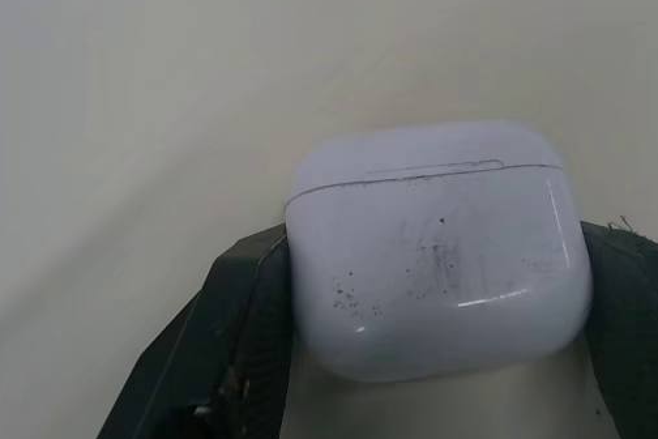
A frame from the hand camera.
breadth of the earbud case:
1.9 inches
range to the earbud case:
3.1 inches
